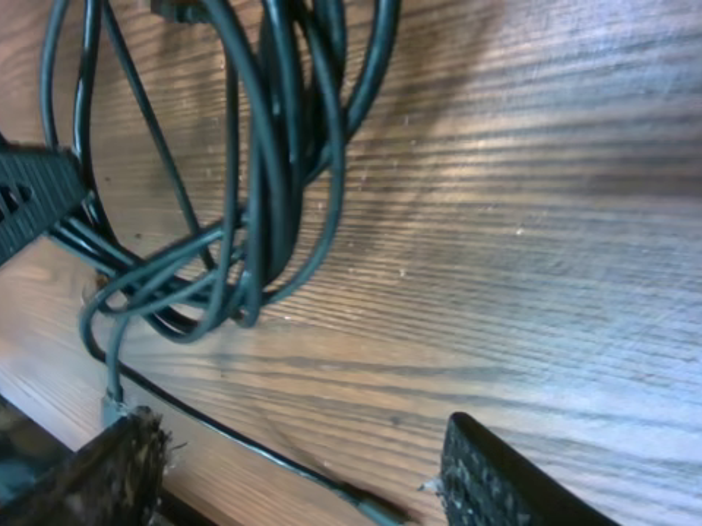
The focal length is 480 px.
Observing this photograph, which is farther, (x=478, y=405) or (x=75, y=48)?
(x=75, y=48)

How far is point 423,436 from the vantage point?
190 mm

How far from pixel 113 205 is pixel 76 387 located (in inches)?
10.70

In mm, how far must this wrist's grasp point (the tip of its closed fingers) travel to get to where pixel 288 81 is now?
78

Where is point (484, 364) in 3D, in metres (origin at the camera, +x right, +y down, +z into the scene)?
(0.044, 0.033, 0.161)

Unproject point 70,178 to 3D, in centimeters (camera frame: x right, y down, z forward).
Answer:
(-8.8, -2.6, 14.1)

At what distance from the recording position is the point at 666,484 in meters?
0.14

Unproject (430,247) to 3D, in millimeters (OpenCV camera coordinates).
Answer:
(25, -5, 155)

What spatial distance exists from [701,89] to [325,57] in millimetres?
81

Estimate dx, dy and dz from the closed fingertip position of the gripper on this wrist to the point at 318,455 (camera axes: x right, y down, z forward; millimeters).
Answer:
(-8, 62, 143)

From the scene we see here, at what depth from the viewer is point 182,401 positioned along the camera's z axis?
0.31 metres

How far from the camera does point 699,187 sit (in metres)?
0.11

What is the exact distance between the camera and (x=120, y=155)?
240mm

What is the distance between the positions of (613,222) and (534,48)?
4.7 centimetres

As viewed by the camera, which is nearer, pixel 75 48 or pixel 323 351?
pixel 323 351

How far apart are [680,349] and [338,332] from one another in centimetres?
11.2

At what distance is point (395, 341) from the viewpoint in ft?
0.59

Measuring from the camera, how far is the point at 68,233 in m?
0.15

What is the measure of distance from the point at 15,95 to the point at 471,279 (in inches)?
12.16

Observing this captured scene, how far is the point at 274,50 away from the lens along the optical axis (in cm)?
10.8

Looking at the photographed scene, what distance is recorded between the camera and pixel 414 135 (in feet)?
0.47

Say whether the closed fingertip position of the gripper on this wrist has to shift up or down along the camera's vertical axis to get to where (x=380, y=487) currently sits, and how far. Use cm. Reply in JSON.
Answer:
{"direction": "down", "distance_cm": 6.8}

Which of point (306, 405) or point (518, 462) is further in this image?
point (306, 405)

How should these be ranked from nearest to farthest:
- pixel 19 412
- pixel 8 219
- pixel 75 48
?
pixel 8 219, pixel 75 48, pixel 19 412

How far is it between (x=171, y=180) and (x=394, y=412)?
5.71 inches

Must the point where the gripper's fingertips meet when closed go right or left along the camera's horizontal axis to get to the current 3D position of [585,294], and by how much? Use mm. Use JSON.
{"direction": "right", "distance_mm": 72}

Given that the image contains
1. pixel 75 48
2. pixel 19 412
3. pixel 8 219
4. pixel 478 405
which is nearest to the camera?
pixel 8 219
